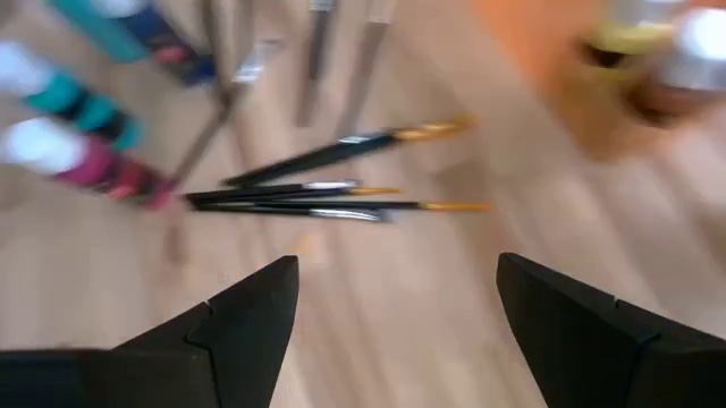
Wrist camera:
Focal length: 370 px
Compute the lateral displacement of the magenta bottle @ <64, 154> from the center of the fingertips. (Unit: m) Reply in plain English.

Taken left-right from the claw, the magenta bottle @ <64, 154> is located 0.19 meters left.

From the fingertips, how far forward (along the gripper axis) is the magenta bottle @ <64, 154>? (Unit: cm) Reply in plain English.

The forward distance from the fingertips along the gripper's pointing direction to the magenta bottle @ <64, 154> is 11 centimeters.

